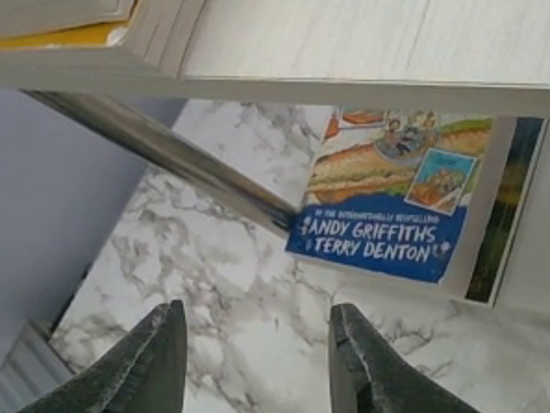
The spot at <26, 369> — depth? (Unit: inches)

Around 31.5 in.

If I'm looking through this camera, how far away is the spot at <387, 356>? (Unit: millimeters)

Around 110 mm.

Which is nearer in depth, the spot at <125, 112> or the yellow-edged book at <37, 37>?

The yellow-edged book at <37, 37>, it seems.

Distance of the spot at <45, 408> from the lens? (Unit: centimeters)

The camera is 9.2 cm from the spot at <45, 408>.

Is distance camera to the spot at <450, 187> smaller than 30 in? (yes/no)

yes

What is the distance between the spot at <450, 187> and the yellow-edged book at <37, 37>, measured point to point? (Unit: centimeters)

Around 27.3 cm, point to point.

